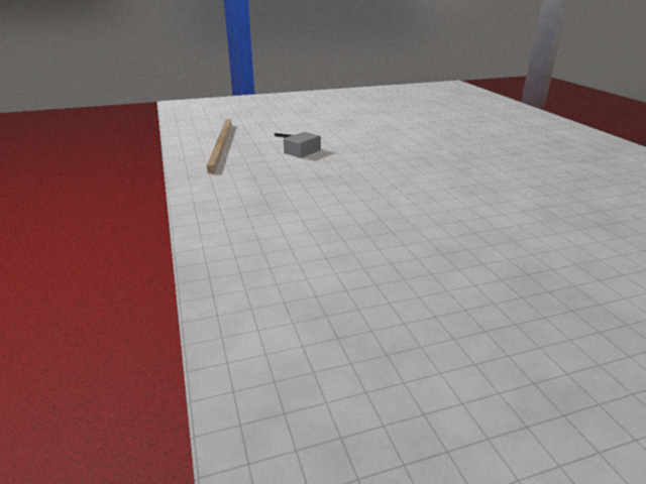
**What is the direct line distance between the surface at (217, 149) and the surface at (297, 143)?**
12.2 centimeters

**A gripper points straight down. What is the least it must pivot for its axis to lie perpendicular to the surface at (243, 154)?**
0°

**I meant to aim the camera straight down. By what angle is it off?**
60°

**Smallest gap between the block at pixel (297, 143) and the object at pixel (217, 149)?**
9.6 centimeters

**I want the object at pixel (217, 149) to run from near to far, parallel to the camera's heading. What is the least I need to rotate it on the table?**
4°

